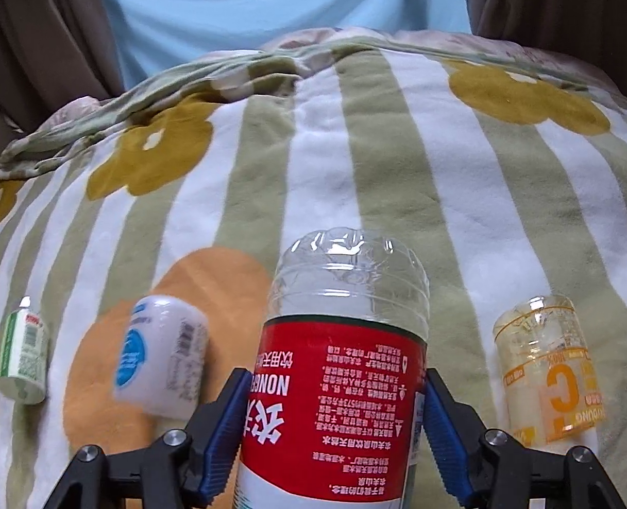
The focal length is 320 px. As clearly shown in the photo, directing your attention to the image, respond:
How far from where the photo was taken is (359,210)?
277 millimetres

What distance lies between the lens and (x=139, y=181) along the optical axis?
38.6 centimetres

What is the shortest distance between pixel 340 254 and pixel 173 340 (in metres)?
0.137

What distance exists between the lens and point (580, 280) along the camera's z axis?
19.3 centimetres

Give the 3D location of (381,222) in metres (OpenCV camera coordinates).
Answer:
(0.057, -0.028, 0.265)

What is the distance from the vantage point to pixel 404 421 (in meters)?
0.080

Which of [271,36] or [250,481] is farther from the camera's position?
[271,36]

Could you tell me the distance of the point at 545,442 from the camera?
3.98 inches

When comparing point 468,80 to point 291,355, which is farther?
point 468,80

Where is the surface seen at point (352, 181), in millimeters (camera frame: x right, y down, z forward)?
(36, -70, 295)

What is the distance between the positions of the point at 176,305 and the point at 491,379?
0.706 ft

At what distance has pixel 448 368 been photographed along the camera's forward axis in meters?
0.183

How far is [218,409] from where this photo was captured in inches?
3.25

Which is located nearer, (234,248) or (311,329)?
(311,329)

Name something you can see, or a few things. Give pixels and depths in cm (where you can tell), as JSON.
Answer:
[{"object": "green cup", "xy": [22, 355]}, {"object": "yellow cup", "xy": [548, 365], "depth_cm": 12.2}, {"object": "red-labelled clear plastic cup", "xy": [333, 406]}, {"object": "striped flower blanket", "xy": [384, 148], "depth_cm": 30.4}]

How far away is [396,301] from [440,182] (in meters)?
0.214

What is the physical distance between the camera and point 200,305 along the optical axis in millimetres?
253

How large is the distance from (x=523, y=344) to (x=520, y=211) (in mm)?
152
